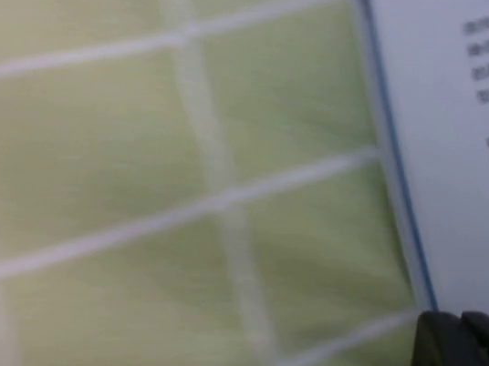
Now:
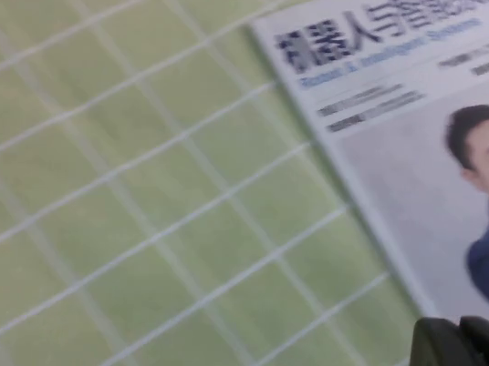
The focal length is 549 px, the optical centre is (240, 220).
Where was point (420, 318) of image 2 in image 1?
on the gripper
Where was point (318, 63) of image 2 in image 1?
out of view
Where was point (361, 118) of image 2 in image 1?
out of view
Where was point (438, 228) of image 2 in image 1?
out of view
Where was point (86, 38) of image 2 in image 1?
out of view
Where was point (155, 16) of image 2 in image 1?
out of view
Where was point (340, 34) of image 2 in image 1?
out of view
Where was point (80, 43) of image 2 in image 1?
out of view
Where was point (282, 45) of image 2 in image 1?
out of view
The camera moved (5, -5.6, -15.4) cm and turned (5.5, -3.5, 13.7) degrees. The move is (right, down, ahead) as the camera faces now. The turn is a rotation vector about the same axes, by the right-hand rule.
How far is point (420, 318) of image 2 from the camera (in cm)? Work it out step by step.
Match in image 1: it moves with the camera, so can't triangulate
Depth by eye: about 30.8 cm
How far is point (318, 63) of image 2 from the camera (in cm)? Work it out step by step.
Match in image 1: out of view, so can't triangulate
Depth by eye: about 35.4 cm
